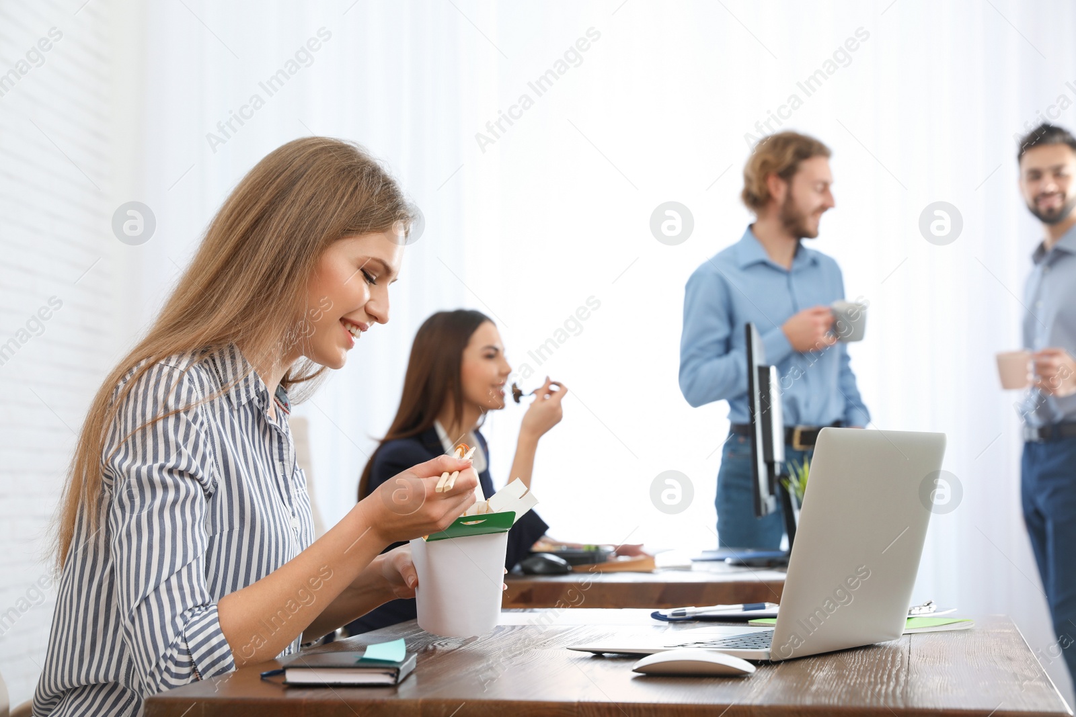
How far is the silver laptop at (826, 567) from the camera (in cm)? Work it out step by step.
Edges: (661, 647), (943, 435)
Physical span ≈ 36.8 cm
Span in the image = √((943 − 661)² + (647 − 435)²) = 353 px
Focal length ≈ 900 px
Depth = focal length × physical span ÷ span in the image = 900 × 36.8 ÷ 353 = 93.8 cm
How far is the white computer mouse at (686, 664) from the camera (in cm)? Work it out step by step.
Edges: (634, 664), (754, 666)
Physical span ≈ 10.7 cm
Span in the image = √((754 − 634)² + (666 − 664)²) = 120 px
Depth = focal length × physical span ÷ span in the image = 900 × 10.7 ÷ 120 = 80.2 cm
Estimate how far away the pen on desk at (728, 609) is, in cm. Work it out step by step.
Edges: (667, 612), (777, 608)
Physical span ≈ 16.1 cm
Span in the image = √((777 − 667)² + (612 − 608)²) = 110 px
Depth = focal length × physical span ÷ span in the image = 900 × 16.1 ÷ 110 = 131.7 cm
